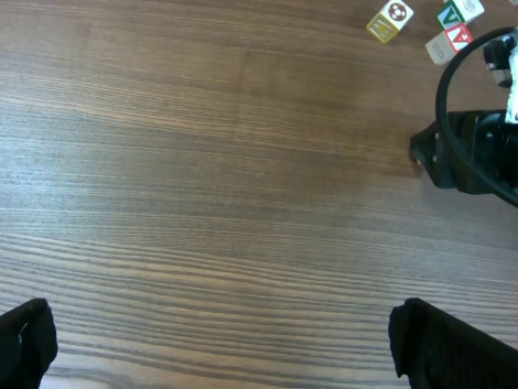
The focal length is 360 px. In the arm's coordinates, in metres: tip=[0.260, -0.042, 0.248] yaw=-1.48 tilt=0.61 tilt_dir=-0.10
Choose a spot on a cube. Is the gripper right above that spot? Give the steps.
Cube: at (454, 38)
Where the gripper would land: (193, 263)
Offset right in the picture ~ 0.281 m
Offset up in the picture ~ 0.245 m
Picture right, in the arm's axes = (cos(yaw), sin(yaw)) = (cos(-1.48), sin(-1.48)) = (0.091, -0.996)
Picture up, in the arm's axes = (-sin(yaw), cos(yaw)) = (0.996, 0.091)
Move = offset right * picture right + offset up * picture up = 0.281 * (0.091, -0.996) + 0.245 * (0.996, 0.091) = (0.270, -0.258) m
Goal = tip + move = (0.260, -0.042) + (0.270, -0.258) = (0.530, -0.300) m
Length of the move = sqrt(0.270**2 + (-0.258)**2) = 0.373 m
Lined up (within 0.02 m)? 0.373 >= 0.02, so no
